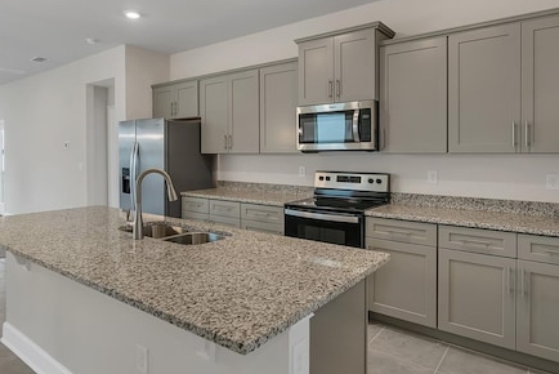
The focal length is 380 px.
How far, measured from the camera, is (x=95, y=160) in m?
5.40

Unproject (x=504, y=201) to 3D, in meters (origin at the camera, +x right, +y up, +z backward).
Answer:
(1.64, -0.10, -3.01)

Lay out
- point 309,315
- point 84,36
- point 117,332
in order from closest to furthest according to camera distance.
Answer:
point 309,315
point 117,332
point 84,36

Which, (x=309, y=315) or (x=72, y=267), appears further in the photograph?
(x=72, y=267)

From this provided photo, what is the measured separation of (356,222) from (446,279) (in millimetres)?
691

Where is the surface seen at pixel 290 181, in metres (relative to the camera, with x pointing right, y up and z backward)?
(0.10, 0.07, -4.11)

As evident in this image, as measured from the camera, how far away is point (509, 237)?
2528 millimetres

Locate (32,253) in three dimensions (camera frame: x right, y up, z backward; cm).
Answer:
(-109, -29, -164)

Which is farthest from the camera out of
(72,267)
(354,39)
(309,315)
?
(354,39)

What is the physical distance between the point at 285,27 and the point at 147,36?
5.25 ft

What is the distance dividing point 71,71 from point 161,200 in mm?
2895

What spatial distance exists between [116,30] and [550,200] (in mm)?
4216

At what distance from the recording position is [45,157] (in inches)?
235

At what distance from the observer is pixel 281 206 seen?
135 inches

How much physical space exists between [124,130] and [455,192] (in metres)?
3.54

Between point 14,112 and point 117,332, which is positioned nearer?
point 117,332

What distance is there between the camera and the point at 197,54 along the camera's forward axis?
4.76 meters

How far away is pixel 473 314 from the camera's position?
8.85ft

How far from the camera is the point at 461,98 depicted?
2.86m

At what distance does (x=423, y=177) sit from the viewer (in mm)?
3339

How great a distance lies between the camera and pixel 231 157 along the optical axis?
4.58 m

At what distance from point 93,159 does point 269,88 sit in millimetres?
3054

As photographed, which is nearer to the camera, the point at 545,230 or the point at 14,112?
the point at 545,230
